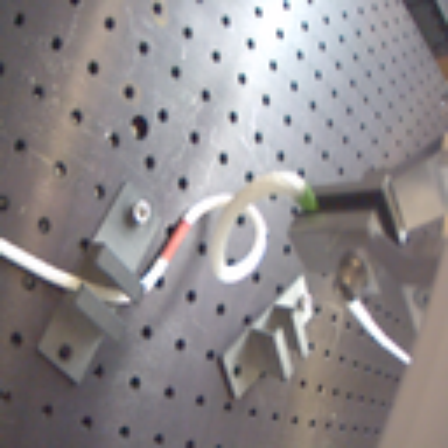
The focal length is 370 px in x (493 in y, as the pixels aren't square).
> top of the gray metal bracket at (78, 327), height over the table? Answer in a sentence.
It reaches 1.1 inches.
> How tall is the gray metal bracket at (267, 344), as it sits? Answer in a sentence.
Its top is 1.1 inches up.
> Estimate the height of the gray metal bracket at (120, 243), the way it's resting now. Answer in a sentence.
Its top is 1.2 inches up.
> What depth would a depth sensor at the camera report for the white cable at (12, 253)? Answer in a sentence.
That's 6.5 inches.
